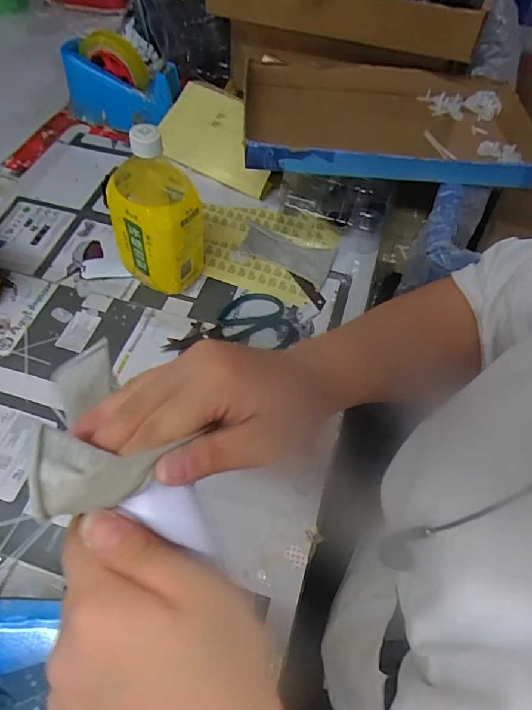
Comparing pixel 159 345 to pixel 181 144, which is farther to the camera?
pixel 181 144

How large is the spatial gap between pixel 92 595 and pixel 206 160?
650mm

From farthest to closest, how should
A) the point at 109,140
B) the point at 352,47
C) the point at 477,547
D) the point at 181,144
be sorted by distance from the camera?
the point at 109,140 → the point at 181,144 → the point at 352,47 → the point at 477,547

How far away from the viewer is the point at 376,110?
0.625 metres

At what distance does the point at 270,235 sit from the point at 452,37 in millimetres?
326

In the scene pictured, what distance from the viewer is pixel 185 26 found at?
0.725m

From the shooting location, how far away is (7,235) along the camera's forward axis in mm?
636

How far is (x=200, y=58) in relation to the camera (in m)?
0.779

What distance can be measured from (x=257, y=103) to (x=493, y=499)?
623mm

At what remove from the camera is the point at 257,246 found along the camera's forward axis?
0.611 m

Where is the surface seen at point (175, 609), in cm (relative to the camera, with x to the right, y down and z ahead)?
(-3.1, 8.7, 14.8)

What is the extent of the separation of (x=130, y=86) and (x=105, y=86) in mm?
43

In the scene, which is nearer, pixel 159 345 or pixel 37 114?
pixel 159 345

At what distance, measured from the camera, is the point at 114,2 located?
100.3 cm

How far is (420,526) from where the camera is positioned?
0.641ft

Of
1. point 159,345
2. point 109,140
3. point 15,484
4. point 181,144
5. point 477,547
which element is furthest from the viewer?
point 109,140

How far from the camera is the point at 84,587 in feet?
0.505

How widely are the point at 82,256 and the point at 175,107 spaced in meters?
0.293

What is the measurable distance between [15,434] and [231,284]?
0.315 metres

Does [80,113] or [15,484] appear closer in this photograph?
[15,484]

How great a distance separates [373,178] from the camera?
0.534 meters

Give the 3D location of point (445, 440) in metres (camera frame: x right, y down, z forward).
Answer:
(0.087, 0.041, 0.209)

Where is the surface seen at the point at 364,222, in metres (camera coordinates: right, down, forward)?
(0.133, -0.180, 0.582)
